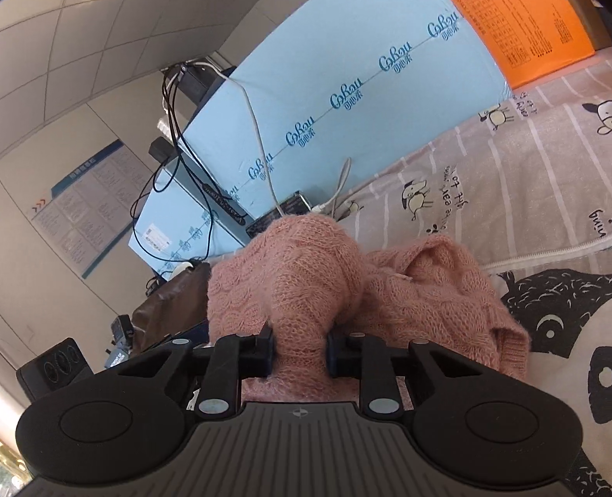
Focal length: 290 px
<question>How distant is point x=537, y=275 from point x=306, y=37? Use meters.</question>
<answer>0.366 meters</answer>
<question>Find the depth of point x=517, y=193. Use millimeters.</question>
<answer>182 millimeters</answer>
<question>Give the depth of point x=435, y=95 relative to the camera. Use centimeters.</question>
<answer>31.8 centimeters</answer>
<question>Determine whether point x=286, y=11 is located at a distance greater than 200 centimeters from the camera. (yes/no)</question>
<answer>yes</answer>
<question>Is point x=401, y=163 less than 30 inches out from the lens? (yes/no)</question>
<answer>yes</answer>
